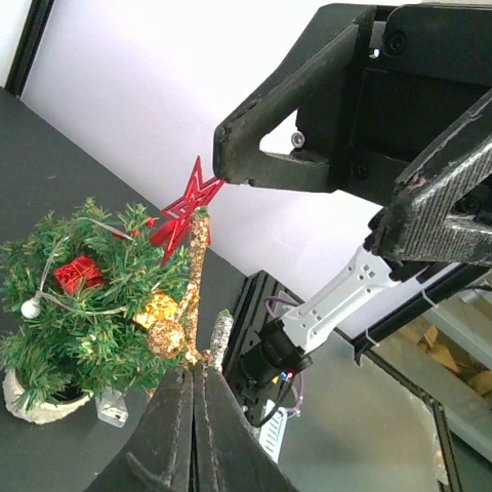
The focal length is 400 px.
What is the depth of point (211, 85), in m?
0.811
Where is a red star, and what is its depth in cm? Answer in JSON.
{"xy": [199, 192], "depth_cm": 29.6}
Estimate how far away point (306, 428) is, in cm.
69.7
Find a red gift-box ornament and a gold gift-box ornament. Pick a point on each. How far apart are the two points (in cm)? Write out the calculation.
Red gift-box ornament: pixel (70, 274), depth ≈ 34.4 cm
Gold gift-box ornament: pixel (161, 308), depth ≈ 35.3 cm
Offset across the image ≈ 8.3 cm
Depth offset = 35.3 - 34.4 = 0.9 cm
Total distance = √(offset across the image² + depth offset²) = √(8.3² + 0.9²) = 8.3 cm
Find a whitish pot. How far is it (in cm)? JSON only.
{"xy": [44, 412], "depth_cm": 43.5}
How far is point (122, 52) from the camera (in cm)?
83.7
